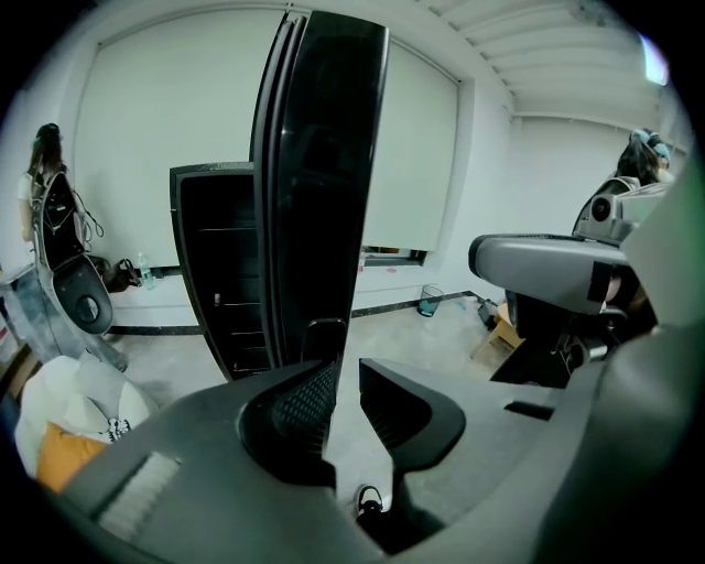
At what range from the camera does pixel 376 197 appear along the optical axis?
125.5 cm

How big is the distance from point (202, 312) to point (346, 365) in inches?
36.13

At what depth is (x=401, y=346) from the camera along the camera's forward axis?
125.6cm

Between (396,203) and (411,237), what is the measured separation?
1.252 feet

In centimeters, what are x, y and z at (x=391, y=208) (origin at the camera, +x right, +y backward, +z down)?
(34.8, -134.3, -59.9)

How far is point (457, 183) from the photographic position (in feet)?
4.439

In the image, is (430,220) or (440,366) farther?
(430,220)

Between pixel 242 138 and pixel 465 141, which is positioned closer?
pixel 242 138

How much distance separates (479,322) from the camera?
1.628 m

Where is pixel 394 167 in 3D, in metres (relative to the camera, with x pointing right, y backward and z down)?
(0.359, -1.190, -0.905)

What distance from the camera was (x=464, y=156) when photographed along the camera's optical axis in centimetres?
122.0

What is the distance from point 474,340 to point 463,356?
0.307 metres

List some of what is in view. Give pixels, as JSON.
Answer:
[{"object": "tall black door", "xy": [320, 187]}]

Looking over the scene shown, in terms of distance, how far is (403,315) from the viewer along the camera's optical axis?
1621 millimetres

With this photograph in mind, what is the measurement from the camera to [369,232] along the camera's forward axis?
1.371 metres

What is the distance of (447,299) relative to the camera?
1.993 m

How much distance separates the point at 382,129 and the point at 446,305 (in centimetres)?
195.9

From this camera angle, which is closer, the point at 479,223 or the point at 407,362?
the point at 407,362
